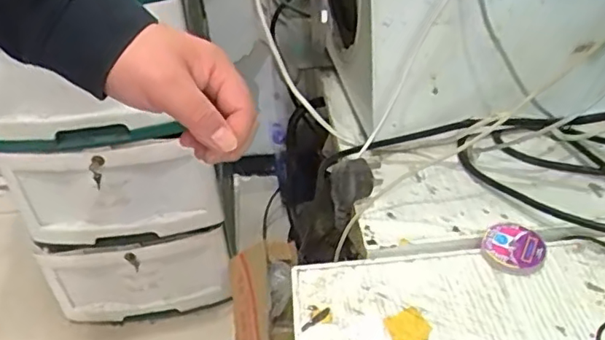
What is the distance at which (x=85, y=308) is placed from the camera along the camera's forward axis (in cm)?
136.2

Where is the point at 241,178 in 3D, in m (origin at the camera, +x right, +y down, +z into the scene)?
(-0.186, 0.026, 1.779)

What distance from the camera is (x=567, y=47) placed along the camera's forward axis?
0.52 metres

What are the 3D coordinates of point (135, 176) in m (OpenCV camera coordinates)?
(-0.317, 0.013, 1.103)

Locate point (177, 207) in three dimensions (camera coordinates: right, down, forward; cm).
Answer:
(-25.1, 7.5, 116.4)

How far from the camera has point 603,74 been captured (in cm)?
55.8

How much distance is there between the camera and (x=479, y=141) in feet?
1.73

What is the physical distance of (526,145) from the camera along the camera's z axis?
1.855ft

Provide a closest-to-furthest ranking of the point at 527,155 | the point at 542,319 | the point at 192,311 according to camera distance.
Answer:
the point at 542,319 < the point at 527,155 < the point at 192,311

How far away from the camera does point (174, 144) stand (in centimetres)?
109.2

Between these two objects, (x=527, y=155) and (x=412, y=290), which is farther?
(x=527, y=155)

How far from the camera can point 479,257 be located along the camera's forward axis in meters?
0.46

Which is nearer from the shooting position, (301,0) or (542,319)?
(542,319)

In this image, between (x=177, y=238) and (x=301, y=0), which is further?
(x=177, y=238)

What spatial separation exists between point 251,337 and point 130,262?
1.017 feet

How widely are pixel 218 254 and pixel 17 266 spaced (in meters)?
0.73

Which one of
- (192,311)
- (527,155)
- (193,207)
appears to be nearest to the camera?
(527,155)

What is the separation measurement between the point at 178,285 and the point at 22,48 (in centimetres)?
99.2

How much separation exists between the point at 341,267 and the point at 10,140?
0.84 meters

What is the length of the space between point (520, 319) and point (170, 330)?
1.13m

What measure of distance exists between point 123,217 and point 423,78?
801mm

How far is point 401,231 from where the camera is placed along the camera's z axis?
49.4 centimetres

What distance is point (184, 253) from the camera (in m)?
1.27
